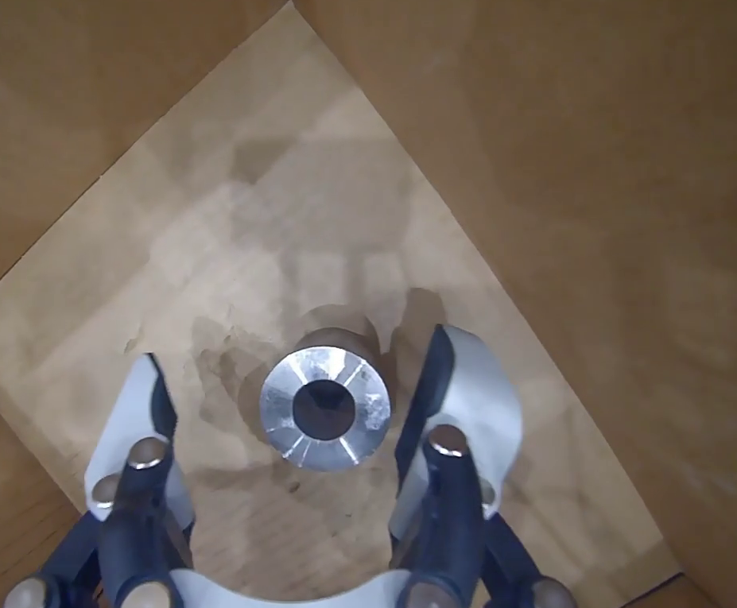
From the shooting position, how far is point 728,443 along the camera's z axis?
88 mm

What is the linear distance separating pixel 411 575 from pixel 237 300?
12.3 cm

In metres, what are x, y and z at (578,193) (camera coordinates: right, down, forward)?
(0.041, -0.021, 0.082)

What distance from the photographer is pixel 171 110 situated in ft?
0.487

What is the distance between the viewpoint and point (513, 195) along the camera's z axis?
0.105 m

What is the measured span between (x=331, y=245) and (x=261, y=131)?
2.11 inches

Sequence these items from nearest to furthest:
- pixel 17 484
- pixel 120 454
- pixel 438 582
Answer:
pixel 438 582, pixel 120 454, pixel 17 484

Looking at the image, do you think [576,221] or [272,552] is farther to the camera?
[272,552]

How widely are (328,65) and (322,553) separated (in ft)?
0.670

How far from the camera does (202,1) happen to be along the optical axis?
0.367 ft

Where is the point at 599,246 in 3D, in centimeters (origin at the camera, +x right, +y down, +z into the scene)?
(4.8, -1.1, 8.8)

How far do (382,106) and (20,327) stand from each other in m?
0.183

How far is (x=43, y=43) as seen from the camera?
86 mm

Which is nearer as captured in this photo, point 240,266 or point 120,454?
point 120,454

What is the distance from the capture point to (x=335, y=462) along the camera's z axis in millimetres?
113

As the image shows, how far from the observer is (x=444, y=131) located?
0.115 metres

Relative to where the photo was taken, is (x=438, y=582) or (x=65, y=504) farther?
(x=65, y=504)

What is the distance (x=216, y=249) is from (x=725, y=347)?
0.153 meters

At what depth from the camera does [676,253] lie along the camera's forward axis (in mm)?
70

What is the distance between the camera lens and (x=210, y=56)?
133mm

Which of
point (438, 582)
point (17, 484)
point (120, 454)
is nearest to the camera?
point (438, 582)

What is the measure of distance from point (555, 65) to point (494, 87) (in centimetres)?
1.8

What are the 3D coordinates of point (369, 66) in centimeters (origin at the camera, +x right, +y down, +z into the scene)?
(0.0, -7.6, 12.8)
